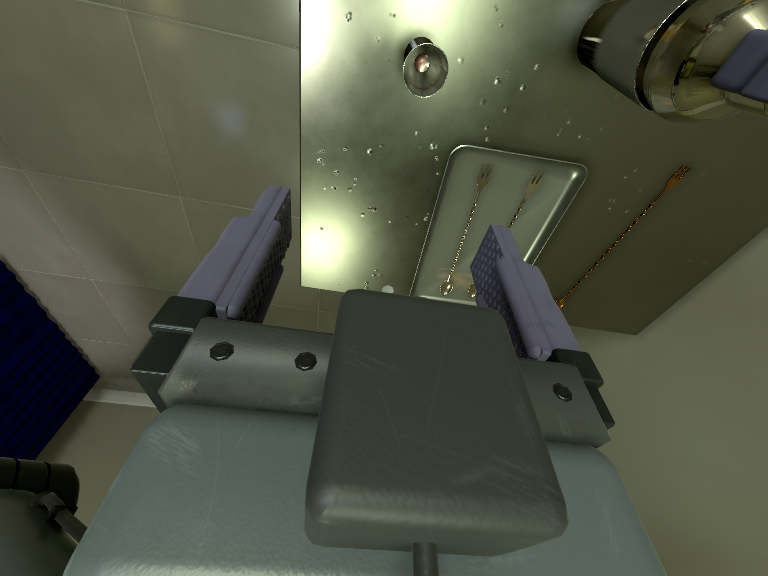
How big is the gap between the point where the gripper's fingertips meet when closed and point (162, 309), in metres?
0.10

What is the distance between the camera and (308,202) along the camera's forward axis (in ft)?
1.62

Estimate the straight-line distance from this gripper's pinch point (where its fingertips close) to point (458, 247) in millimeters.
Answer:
412

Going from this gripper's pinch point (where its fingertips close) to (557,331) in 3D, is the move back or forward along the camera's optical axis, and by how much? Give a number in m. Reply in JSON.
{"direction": "back", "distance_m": 0.052}

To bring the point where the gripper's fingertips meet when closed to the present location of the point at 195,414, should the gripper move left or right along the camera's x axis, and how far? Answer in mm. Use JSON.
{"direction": "left", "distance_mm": 36}

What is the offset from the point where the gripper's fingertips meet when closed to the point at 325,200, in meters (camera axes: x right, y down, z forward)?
(-0.095, -0.110, 0.336)

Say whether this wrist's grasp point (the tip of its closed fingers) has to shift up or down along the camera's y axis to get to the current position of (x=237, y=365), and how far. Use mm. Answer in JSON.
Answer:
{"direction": "down", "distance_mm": 45}

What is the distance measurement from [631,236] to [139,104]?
1486mm

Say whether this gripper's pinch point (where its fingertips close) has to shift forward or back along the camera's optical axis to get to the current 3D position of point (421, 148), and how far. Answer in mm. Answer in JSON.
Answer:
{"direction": "forward", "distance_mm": 278}

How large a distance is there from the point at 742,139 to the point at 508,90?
1.079 feet

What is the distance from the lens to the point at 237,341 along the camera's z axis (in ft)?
0.23

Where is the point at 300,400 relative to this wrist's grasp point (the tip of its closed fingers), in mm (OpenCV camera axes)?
(-19, 51, -94)

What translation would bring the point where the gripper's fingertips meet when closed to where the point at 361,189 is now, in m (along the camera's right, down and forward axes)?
(-0.037, -0.122, 0.322)

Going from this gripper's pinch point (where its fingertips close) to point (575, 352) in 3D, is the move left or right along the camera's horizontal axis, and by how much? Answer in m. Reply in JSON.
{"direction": "right", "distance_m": 0.057}

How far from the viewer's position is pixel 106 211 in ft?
4.52

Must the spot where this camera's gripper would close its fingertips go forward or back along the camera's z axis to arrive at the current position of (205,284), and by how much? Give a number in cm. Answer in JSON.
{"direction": "back", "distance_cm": 6.5}

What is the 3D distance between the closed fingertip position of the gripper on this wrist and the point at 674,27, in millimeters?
268

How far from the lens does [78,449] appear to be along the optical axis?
220.6 centimetres

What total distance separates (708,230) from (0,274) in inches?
106.08

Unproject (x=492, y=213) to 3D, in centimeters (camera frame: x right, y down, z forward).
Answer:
(17.3, -11.9, 49.8)
